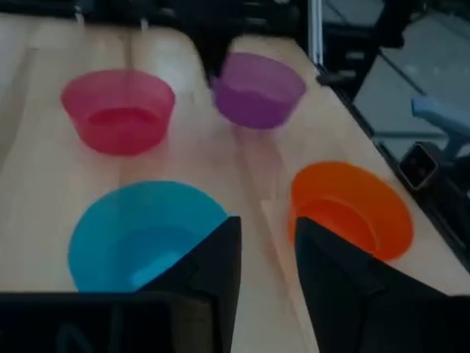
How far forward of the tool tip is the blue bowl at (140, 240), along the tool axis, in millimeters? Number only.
144
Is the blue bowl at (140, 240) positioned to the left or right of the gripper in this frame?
left
